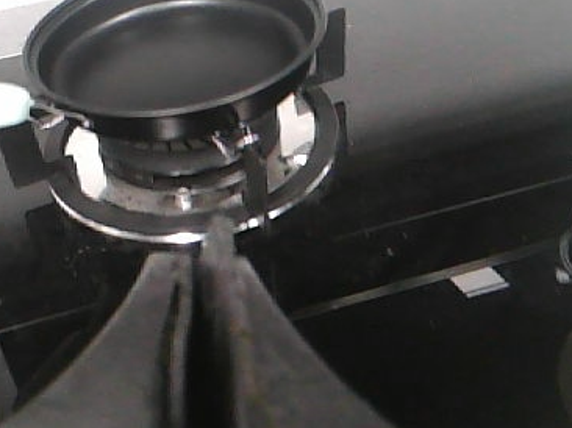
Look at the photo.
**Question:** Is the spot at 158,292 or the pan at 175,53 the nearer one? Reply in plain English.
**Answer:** That would be the spot at 158,292.

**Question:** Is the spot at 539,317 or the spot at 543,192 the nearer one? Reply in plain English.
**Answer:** That would be the spot at 539,317.

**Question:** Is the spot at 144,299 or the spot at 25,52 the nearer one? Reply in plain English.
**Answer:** That would be the spot at 144,299.

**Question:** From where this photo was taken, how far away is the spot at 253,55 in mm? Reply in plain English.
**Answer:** 428 millimetres or so.

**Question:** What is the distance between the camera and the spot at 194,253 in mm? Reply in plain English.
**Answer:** It's roughly 401 millimetres from the lens.

